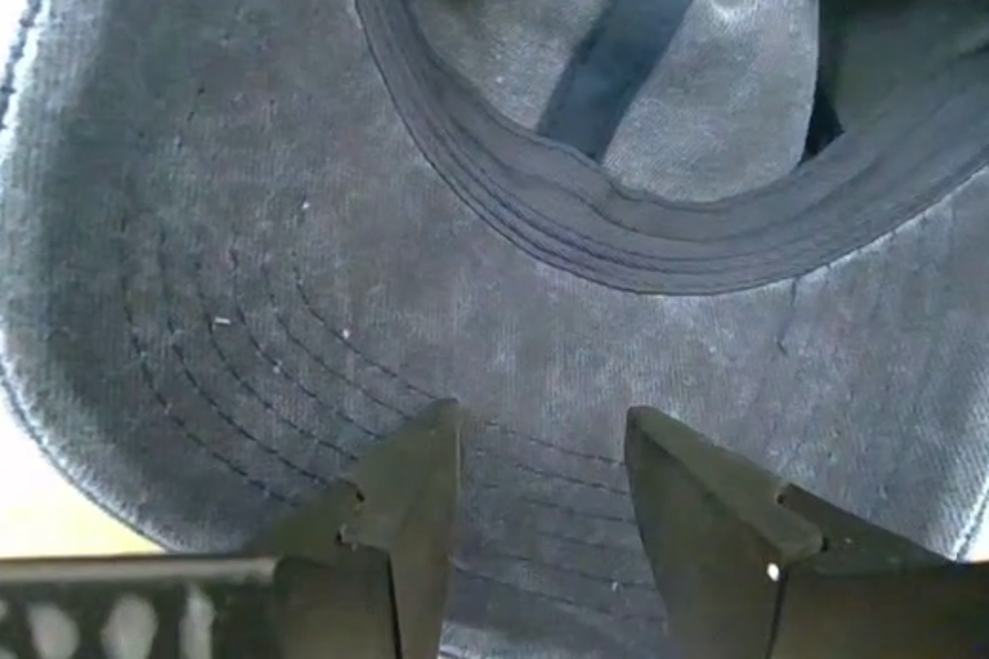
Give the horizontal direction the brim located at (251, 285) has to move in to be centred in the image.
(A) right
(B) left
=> (A) right
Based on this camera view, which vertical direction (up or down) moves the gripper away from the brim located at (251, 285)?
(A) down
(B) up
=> (A) down
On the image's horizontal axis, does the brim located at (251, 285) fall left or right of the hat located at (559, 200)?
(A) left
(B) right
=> (A) left
